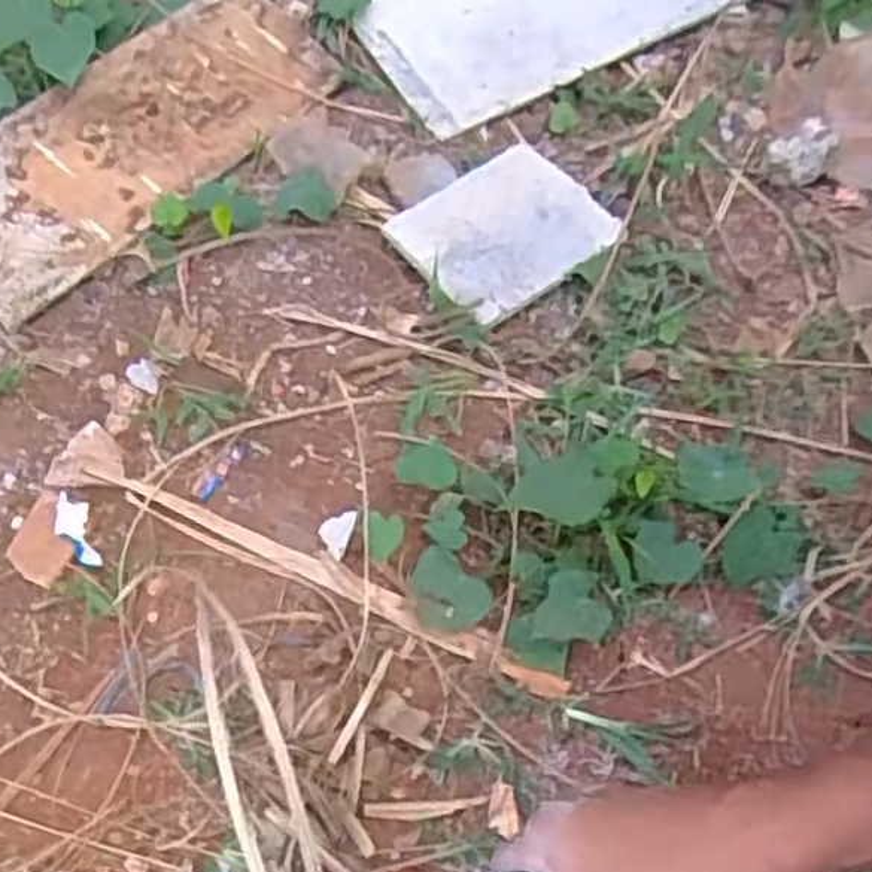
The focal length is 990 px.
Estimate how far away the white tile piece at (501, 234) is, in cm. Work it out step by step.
Endpoints: (428, 281), (578, 182)
Real size ≈ 13.9 cm
Size in the image = √((578 − 428)² + (281 − 182)²) = 180 px
Depth = focal length × real size / size in the image = 990 × 13.9 / 180 = 76.5 cm
